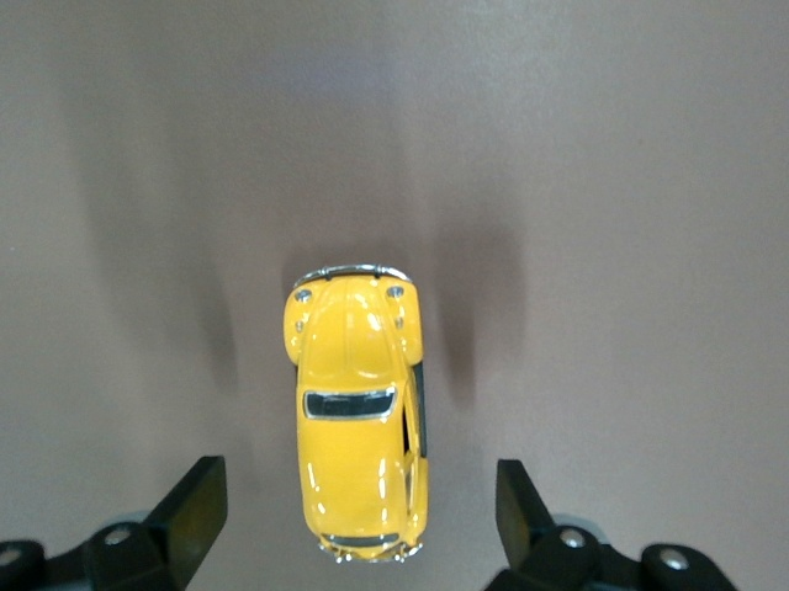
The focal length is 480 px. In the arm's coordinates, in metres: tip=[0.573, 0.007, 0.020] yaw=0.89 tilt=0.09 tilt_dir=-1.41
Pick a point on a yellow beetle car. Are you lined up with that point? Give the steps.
Yellow beetle car: pixel (358, 425)
Spot straight below the gripper: (366, 470)
Gap right in the image ≈ -0.001 m
Gap up in the image ≈ 0.022 m
Image right, in the arm's axes = (cos(yaw), sin(yaw)) = (cos(0.89), sin(0.89)) = (0.629, 0.777)
Image up, in the arm's axes = (-sin(yaw), cos(yaw)) = (-0.777, 0.629)
Move = gap right × image right + gap up × image up = -0.001 × (0.629, 0.777) + 0.022 × (-0.777, 0.629) = (-0.018, 0.013) m
New position = tip + move = (0.573, 0.007) + (-0.018, 0.013) = (0.555, 0.020) m
Length of the move = √((-0.018)² + 0.013²) = 0.022 m
Lined up (within 0.02 m)? 0.022 ≥ 0.02, so no
